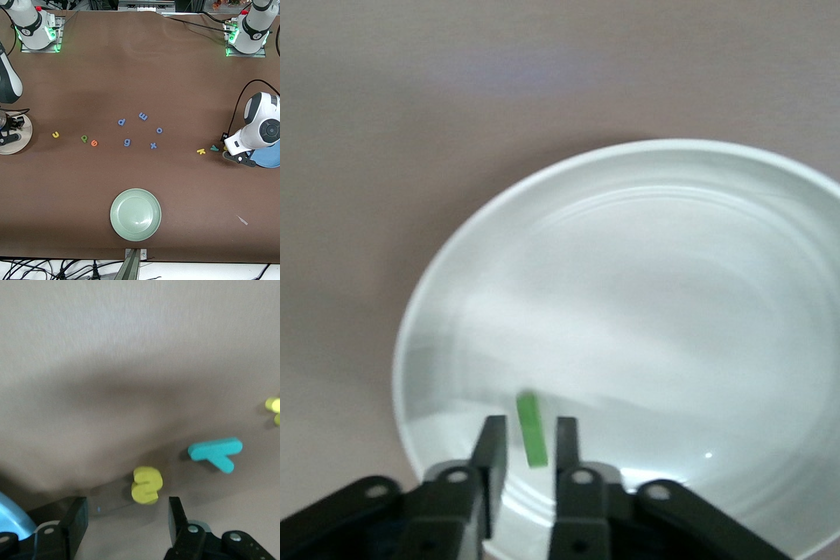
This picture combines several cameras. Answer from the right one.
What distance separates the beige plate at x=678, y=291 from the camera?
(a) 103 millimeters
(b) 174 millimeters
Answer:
b
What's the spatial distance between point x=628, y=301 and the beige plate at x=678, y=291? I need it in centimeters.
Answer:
2.0 centimeters
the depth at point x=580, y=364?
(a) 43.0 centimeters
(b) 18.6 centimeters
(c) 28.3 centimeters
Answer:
b
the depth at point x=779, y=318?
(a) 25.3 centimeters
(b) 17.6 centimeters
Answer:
b
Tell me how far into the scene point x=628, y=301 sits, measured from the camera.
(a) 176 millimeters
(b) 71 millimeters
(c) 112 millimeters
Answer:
a
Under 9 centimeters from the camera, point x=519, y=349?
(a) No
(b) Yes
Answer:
a
